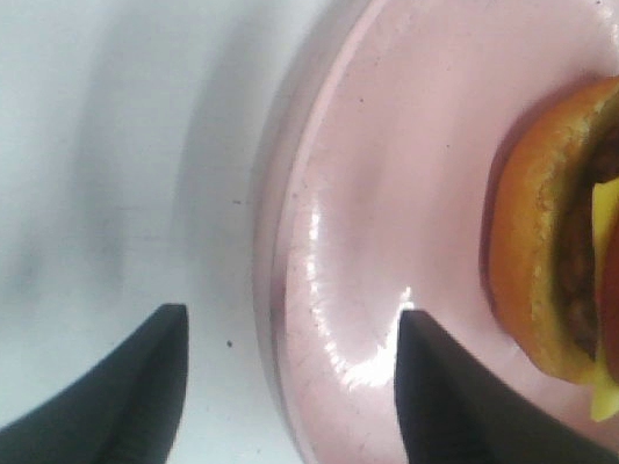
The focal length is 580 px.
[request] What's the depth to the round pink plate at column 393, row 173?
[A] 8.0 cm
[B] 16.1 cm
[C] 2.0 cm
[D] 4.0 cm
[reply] B
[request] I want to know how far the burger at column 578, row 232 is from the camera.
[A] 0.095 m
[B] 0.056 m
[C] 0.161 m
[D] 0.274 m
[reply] C
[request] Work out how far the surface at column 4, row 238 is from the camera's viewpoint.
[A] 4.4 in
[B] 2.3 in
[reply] A
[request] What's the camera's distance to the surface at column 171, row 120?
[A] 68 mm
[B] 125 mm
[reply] B
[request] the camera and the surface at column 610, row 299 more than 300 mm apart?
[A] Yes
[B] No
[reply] B
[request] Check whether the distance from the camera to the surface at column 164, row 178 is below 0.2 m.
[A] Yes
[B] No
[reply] A
